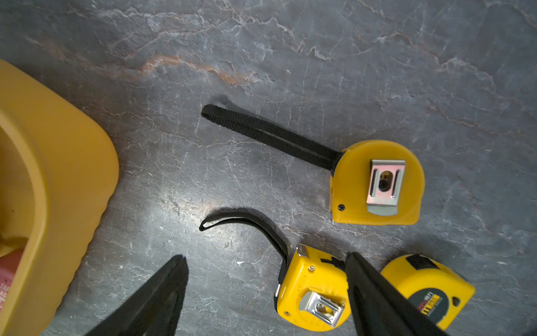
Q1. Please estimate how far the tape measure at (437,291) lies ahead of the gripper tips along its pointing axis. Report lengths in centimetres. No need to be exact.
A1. 2 centimetres

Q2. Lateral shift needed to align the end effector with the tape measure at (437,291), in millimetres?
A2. 126 millimetres right

